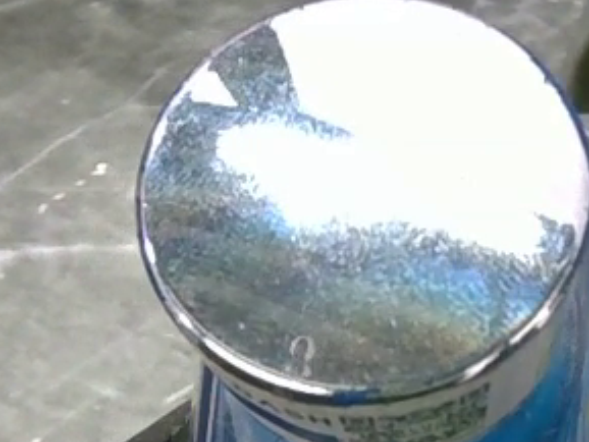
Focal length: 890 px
camera range gap the point at (x=17, y=86) over the point at (x=534, y=280) (centimetres) ... 38.2
the point at (x=39, y=141) vs the point at (x=212, y=225) farther ... point at (x=39, y=141)
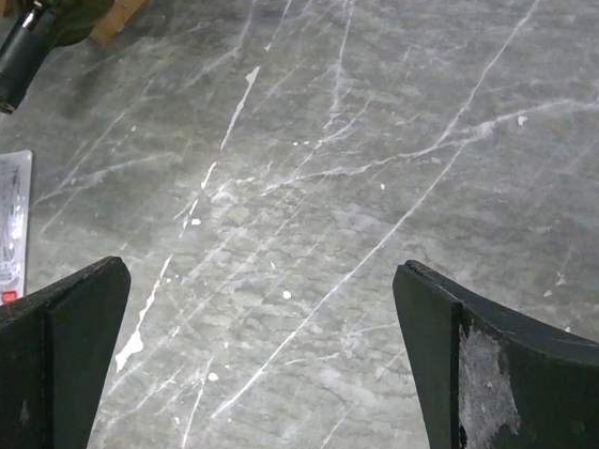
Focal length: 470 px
the point at (x=304, y=31) vs the point at (x=388, y=265) farther ... point at (x=304, y=31)
